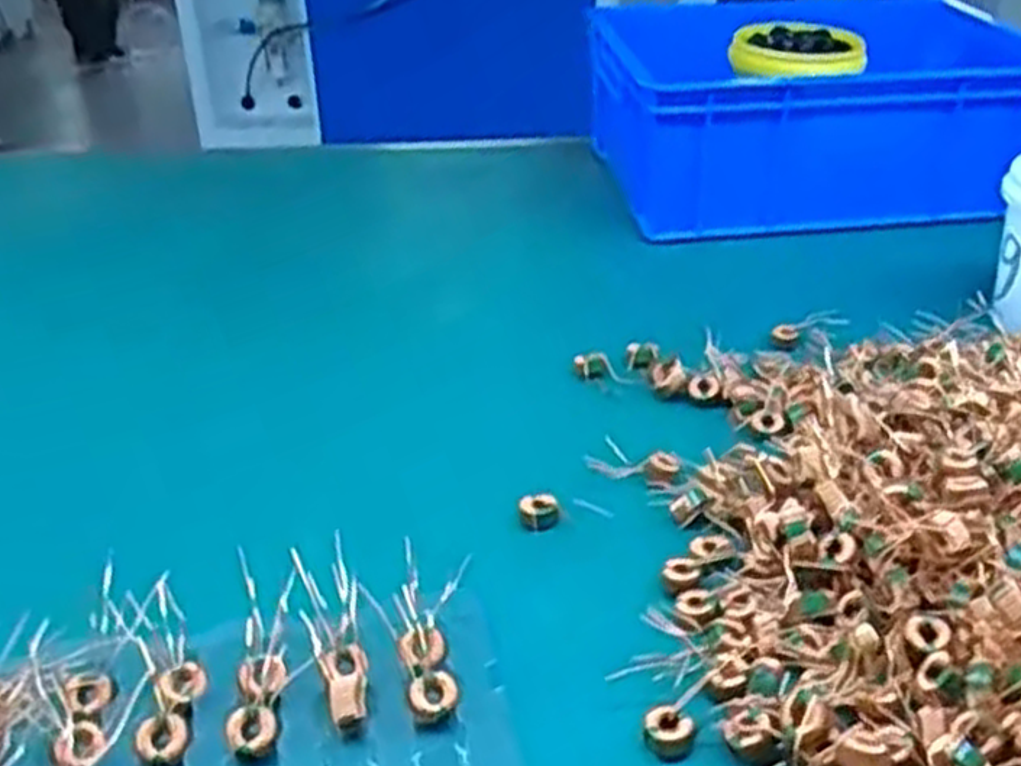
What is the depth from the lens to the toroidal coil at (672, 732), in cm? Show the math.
Opposite edges: (669, 704), (669, 761)
Actual span across the line of sight ≈ 2.5 cm
Span in the image = 761 − 704 = 57 px
Focal length ≈ 1050 px
Distance = focal length × actual span / span in the image = 1050 × 2.5 / 57 = 46.1 cm
